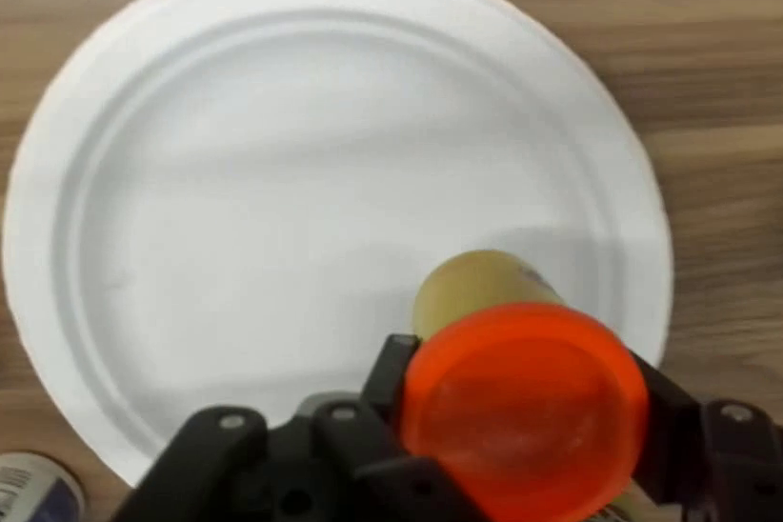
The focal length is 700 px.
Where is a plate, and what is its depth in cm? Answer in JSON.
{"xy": [320, 124], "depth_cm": 22.5}
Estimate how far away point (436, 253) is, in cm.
24.2
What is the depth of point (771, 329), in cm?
24.8
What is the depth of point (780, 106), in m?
0.22
